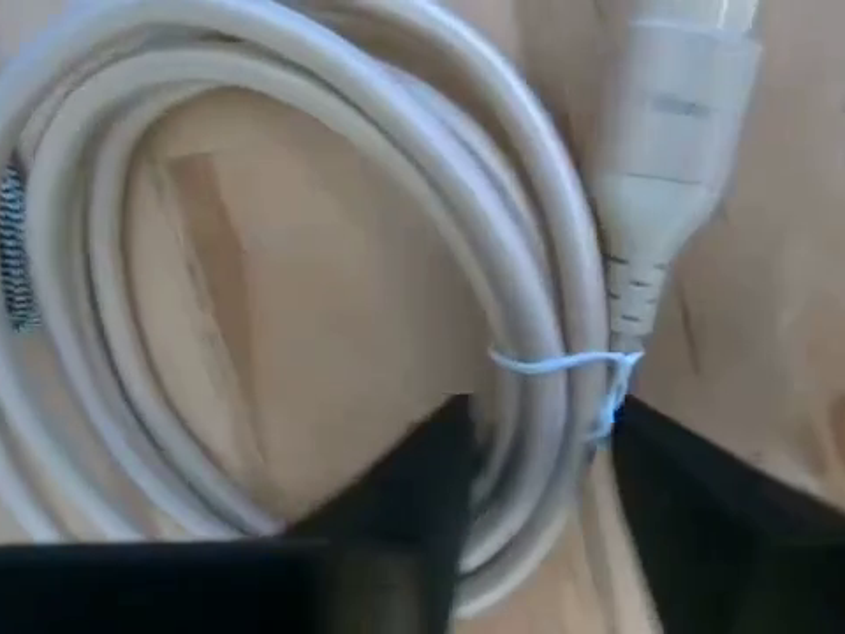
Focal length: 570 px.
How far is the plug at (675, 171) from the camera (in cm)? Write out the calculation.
Actual size: about 1.8 cm
Endpoints: (598, 151), (724, 184)
Size in pixels = sqrt((724 - 598)^2 + (184 - 151)^2) = 130 px
Depth = focal length * actual size / size in pixels = 570 * 1.8 / 130 = 7.9 cm
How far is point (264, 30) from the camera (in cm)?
8.0
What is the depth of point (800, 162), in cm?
8.5
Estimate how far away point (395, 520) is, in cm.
6.1
